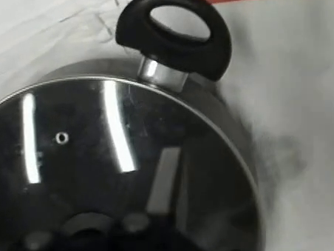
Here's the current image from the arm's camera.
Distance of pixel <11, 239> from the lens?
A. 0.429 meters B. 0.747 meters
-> A. 0.429 meters
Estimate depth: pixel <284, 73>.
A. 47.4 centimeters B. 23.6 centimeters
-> A. 47.4 centimeters
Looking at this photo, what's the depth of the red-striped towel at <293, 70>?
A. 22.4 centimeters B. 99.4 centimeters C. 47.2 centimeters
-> C. 47.2 centimeters
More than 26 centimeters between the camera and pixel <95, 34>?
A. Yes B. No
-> A. Yes
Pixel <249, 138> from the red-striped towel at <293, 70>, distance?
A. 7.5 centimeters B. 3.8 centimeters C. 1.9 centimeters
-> A. 7.5 centimeters
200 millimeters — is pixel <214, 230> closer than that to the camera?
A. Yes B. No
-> B. No
